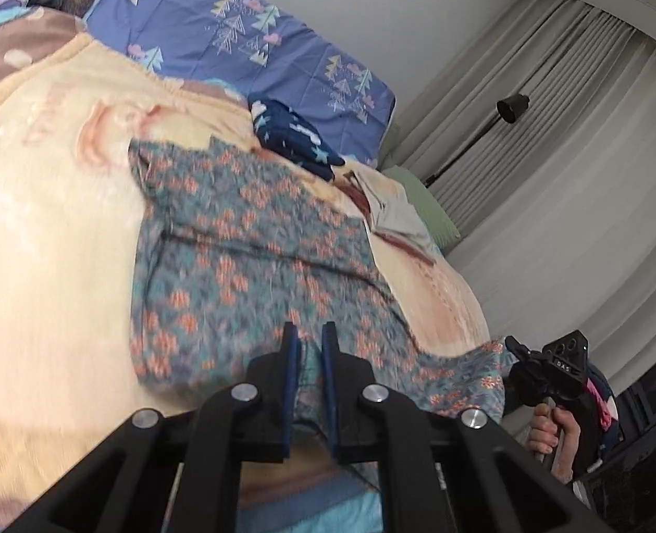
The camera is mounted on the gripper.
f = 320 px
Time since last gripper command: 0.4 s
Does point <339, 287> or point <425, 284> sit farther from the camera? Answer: Point <425, 284>
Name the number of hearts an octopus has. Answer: An octopus has three hearts.
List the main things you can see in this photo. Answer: The photo shows a bed with a blanket, several pieces of fabric, curtains, a lamp, a gripper and a hand holding a black device.
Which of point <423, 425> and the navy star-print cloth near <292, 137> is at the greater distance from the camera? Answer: The navy star-print cloth near <292, 137>
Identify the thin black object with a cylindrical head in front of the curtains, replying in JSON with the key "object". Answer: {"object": "lamp"}
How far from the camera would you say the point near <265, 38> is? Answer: 104.8 cm
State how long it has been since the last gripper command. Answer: It has been 0.4 s since the last gripper command.
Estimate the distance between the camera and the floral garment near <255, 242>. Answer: 38.5 cm
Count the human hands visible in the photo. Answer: There is one human hand visible.
